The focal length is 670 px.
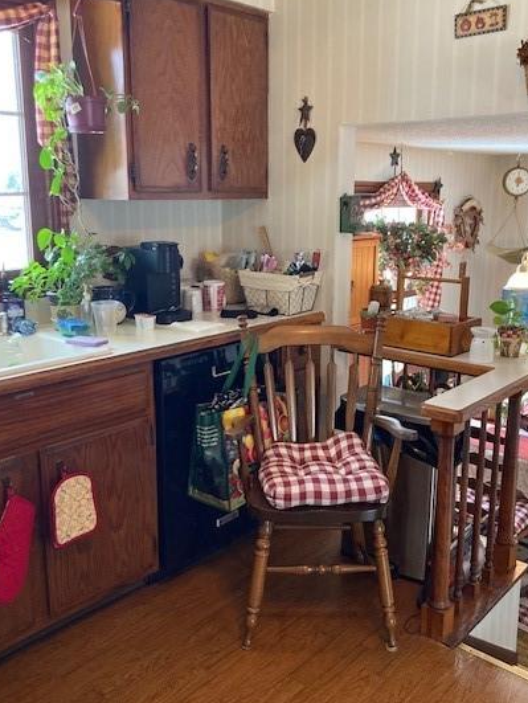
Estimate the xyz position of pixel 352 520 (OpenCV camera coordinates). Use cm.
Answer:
(27, 51, 204)

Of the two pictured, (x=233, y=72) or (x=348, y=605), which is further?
(x=233, y=72)

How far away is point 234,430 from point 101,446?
44 cm

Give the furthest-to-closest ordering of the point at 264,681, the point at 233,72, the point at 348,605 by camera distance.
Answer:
the point at 233,72 → the point at 348,605 → the point at 264,681

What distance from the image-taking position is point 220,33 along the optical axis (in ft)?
9.04

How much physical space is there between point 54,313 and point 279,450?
3.15 ft

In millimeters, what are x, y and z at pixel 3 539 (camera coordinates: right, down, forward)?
(-730, 526, 1899)

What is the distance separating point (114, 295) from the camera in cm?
265

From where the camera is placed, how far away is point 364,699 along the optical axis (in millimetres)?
1929

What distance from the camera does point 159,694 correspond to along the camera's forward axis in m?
1.95

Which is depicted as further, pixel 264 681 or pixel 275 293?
pixel 275 293

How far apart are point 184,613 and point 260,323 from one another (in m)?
1.11

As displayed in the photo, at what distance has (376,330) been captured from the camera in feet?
7.57

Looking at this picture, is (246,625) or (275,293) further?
(275,293)

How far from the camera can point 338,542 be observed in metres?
2.83

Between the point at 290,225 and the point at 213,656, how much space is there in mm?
1821

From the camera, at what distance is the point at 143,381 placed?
2.30 m

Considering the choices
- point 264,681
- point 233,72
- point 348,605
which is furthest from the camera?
point 233,72

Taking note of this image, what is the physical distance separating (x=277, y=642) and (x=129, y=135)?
1840 millimetres

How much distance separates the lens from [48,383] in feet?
6.49

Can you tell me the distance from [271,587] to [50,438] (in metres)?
0.99

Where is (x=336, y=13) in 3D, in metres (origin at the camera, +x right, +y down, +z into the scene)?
(0.30, -1.40, 2.76)

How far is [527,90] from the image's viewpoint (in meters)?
2.26
